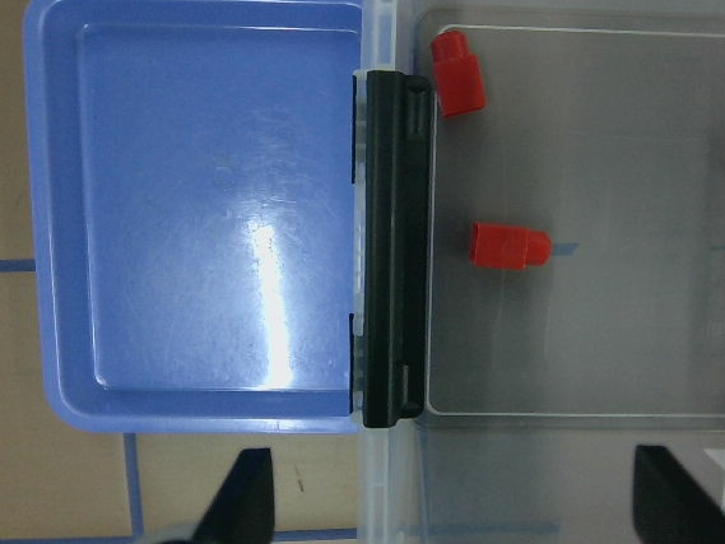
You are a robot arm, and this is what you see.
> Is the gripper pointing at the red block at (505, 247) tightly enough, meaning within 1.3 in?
Nope.
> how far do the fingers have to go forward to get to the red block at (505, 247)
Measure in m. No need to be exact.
0.28 m.
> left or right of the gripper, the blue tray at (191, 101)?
Left.
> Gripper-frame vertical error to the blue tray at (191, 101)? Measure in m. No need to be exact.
Up: 0.13 m.
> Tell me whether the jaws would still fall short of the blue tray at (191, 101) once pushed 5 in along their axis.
Yep.
